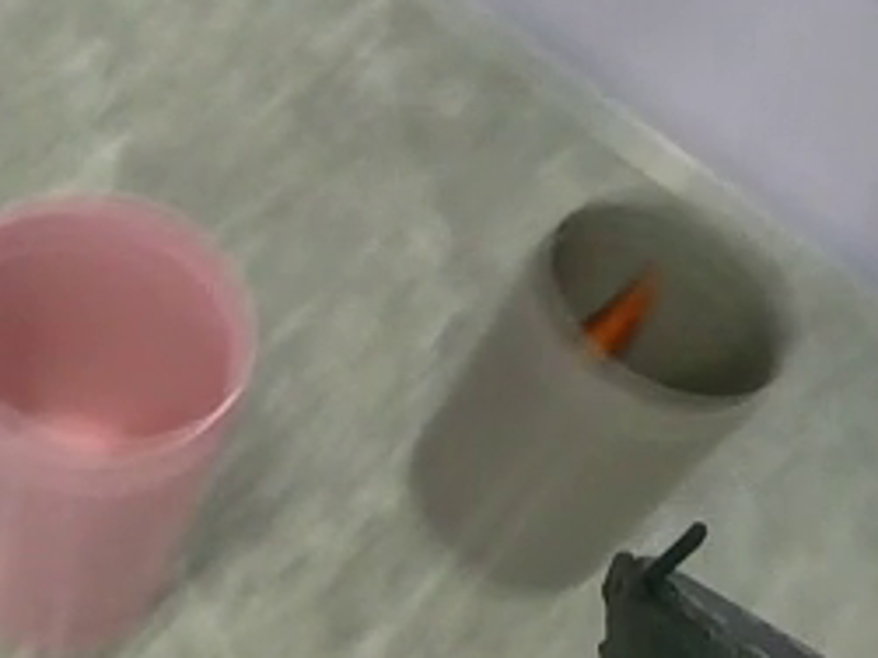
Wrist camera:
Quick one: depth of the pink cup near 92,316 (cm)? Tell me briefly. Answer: The distance from the camera to the pink cup near 92,316 is 52.3 cm.
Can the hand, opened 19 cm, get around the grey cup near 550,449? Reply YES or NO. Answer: YES
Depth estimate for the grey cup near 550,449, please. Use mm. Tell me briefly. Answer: The camera sees the grey cup near 550,449 at a depth of 534 mm.
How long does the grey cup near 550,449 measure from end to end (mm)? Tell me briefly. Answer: The length of the grey cup near 550,449 is about 179 mm.
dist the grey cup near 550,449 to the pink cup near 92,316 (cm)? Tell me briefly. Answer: Between the grey cup near 550,449 and the pink cup near 92,316, the distance is 18.4 cm.
